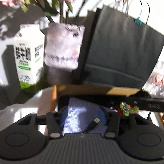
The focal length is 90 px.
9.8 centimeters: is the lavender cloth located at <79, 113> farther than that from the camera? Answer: Yes.
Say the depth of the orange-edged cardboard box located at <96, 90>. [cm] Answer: 25.1
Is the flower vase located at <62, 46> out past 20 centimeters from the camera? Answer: Yes.
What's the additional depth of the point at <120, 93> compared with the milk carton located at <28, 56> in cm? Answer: 4.4
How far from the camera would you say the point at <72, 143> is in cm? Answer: 5.0
